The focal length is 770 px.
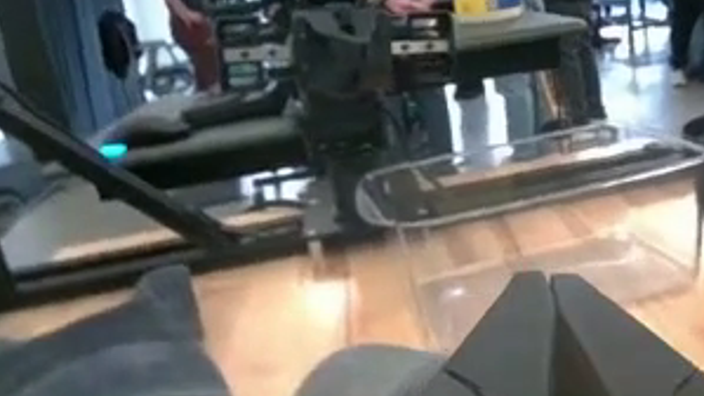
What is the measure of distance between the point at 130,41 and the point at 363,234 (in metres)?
4.112

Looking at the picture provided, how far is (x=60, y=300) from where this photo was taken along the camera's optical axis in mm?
767

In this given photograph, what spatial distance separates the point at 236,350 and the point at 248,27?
25.8 cm

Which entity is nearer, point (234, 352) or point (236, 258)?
point (234, 352)

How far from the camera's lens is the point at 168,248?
2.637ft

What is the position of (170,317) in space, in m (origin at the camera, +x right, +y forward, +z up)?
(-0.121, 0.555, -0.081)

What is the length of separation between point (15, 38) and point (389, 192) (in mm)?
3602

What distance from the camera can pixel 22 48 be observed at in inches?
153.15

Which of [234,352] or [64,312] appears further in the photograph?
[64,312]

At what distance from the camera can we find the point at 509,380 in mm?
71

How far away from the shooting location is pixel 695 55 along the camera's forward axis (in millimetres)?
3751

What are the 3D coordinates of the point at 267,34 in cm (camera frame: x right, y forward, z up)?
(-6.6, 63.9, 13.3)

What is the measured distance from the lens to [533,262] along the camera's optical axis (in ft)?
2.032

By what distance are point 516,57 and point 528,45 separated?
23 mm

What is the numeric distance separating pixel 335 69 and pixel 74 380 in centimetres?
35.6

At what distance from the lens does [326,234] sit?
0.756 metres

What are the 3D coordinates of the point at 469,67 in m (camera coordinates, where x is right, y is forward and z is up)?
(0.161, 1.026, 0.178)

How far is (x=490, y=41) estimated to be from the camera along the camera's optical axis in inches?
39.92

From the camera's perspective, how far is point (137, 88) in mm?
4655

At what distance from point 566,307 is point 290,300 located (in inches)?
22.97
